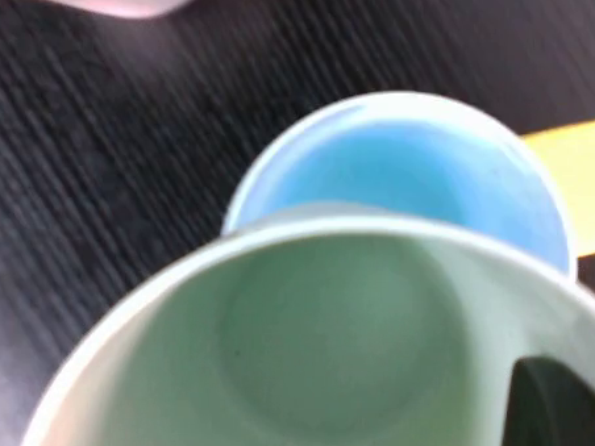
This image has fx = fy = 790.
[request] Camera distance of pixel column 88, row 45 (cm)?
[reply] 28.5 cm.
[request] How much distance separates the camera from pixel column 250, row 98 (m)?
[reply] 0.285 m.
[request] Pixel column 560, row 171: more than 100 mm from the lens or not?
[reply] Yes.
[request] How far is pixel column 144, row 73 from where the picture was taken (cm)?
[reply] 28.5 cm.
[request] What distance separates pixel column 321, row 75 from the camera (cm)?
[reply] 28.5 cm.
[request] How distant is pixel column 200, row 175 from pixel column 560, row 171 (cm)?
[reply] 12.1 cm.
